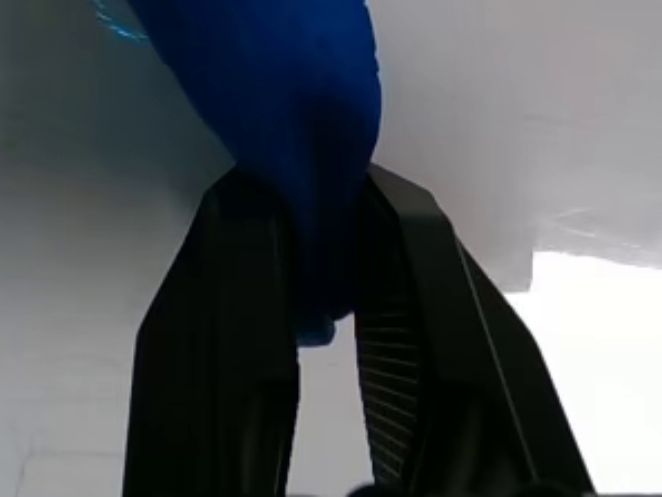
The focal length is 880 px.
1. closest to cam between the surface at (446, 366) and the surface at (261, 96)?
surface at (446, 366)
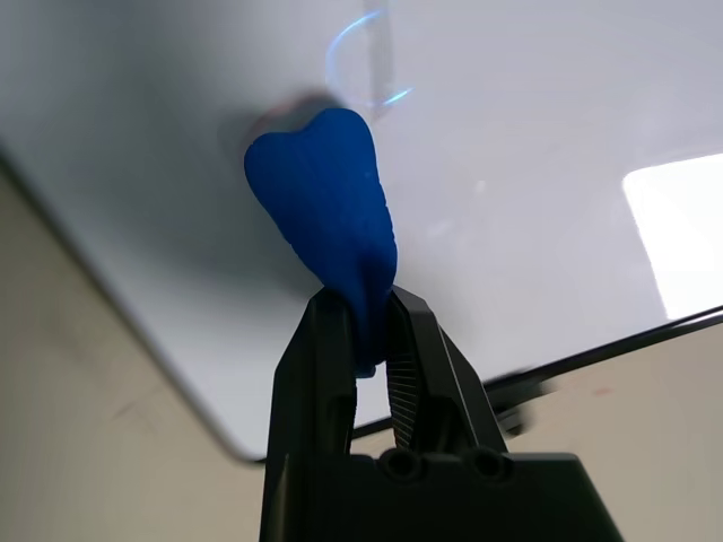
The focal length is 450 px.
2. closest to cam between the eraser at pixel (329, 203) and the surface at (477, 405)?
surface at (477, 405)
